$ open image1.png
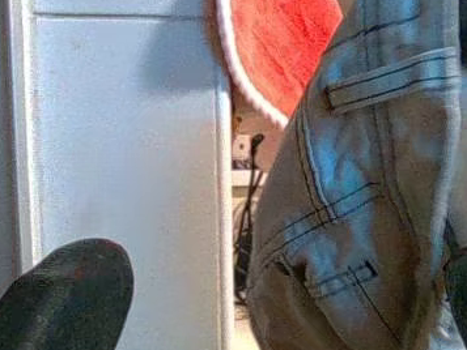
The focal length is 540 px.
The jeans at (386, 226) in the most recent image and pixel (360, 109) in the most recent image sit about 61 mm from each other.
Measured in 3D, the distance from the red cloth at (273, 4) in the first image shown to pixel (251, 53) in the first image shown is 64 mm.
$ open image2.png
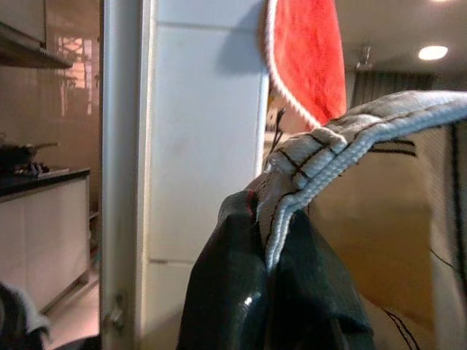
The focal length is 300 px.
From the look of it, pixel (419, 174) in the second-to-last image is 247 mm from the camera.
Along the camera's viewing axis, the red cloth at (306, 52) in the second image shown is 407 mm out.
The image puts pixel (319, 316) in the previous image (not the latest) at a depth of 301 mm.
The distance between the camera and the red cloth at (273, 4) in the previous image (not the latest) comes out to 464 mm.
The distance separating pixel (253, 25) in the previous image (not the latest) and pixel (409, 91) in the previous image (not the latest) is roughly 219 mm.
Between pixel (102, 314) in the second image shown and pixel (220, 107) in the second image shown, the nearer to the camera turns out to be pixel (220, 107) in the second image shown.
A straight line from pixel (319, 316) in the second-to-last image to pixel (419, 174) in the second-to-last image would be 105 mm long.
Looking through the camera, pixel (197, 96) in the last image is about 356 mm away.
